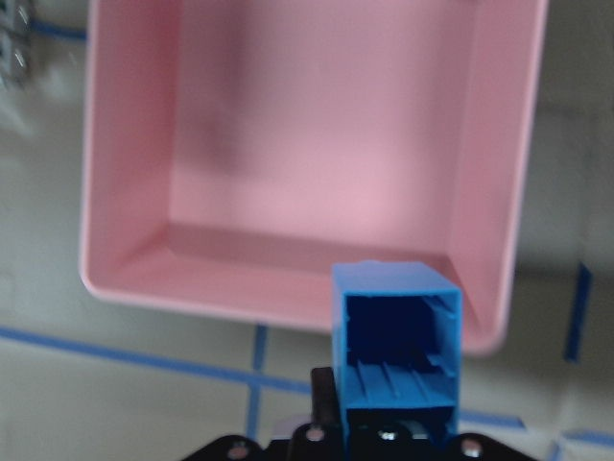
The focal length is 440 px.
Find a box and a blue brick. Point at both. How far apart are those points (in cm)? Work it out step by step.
Box: pixel (287, 143), depth ~ 34.4 cm
Blue brick: pixel (396, 336), depth ~ 17.0 cm
Gap in the image plane ~ 11.9 cm
Depth gap = 34.4 - 17.0 = 17.4 cm
Distance = sqrt(gap in the image plane**2 + depth gap**2) = sqrt(11.9**2 + 17.4**2) = 21.1 cm
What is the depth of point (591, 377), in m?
0.341
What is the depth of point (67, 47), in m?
0.354
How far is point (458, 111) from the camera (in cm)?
33.0
